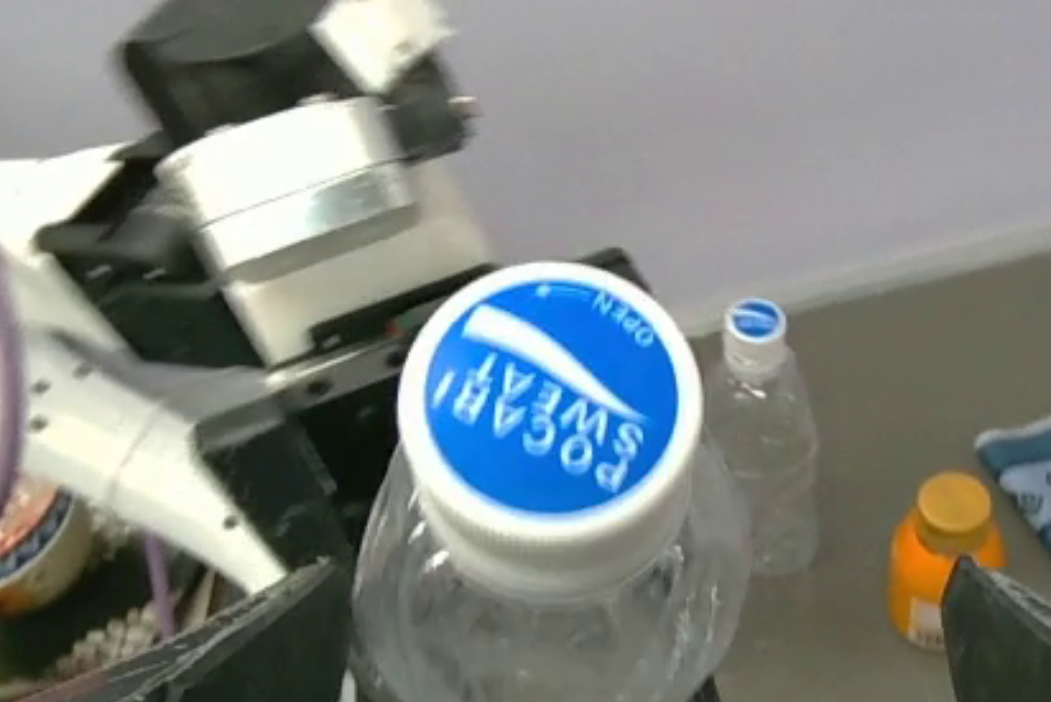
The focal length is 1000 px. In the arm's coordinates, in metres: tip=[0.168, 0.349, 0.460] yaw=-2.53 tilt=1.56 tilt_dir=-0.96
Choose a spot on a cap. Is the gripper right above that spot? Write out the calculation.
Cap: at (552, 386)
Where the gripper would land: (648, 588)
Offset right in the picture ≈ -0.005 m
Offset up in the picture ≈ -0.005 m, ignoring height (the point only appears above the landing spot because of the viewpoint)
Picture right, in the arm's axes = (cos(yaw), sin(yaw)) = (cos(-2.53), sin(-2.53)) = (-0.819, -0.574)
Picture up, in the arm's axes = (-sin(yaw), cos(yaw)) = (0.574, -0.819)
Move = offset right · picture right + offset up · picture up = -0.005 · (-0.819, -0.574) + (-0.005) · (0.574, -0.819) = (0.001, 0.007) m
New position = tip + move = (0.168, 0.349) + (0.001, 0.007) = (0.169, 0.356) m
Length of the move = √(0.001² + 0.007²) = 0.007 m
Lined up (within 0.02 m)? 0.007 < 0.02, so yes
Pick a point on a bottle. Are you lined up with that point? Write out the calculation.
Bottle: at (761, 419)
Where the gripper would land: (648, 588)
Offset right in the picture ≈ 0.026 m
Offset up in the picture ≈ 0.280 m
Picture right, in the arm's axes = (cos(yaw), sin(yaw)) = (cos(-2.53), sin(-2.53)) = (-0.819, -0.574)
Picture up, in the arm's axes = (-sin(yaw), cos(yaw)) = (0.574, -0.819)
Move = offset right · picture right + offset up · picture up = 0.026 · (-0.819, -0.574) + 0.280 · (0.574, -0.819) = (0.139, -0.244) m
New position = tip + move = (0.168, 0.349) + (0.139, -0.244) = (0.307, 0.105) m
Length of the move = √(0.139² + (-0.244)²) = 0.281 m
Lined up (within 0.02 m)? 0.281 ≥ 0.02, so no
